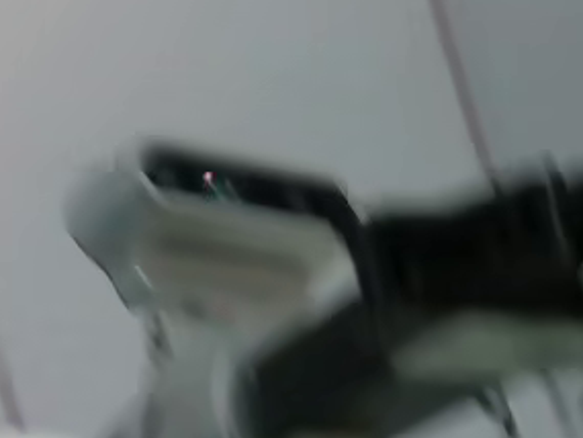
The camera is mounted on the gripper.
point (x=140, y=353) distance from viewpoint: 889mm
point (x=545, y=150) camera range: 902mm
3D dist point (x=60, y=27) to point (x=545, y=150): 361mm
point (x=185, y=60) distance to camera: 936mm
true distance point (x=140, y=353) to point (x=561, y=428): 337mm
point (x=39, y=1) distance from lens: 913mm
point (x=346, y=91) camera range: 966mm
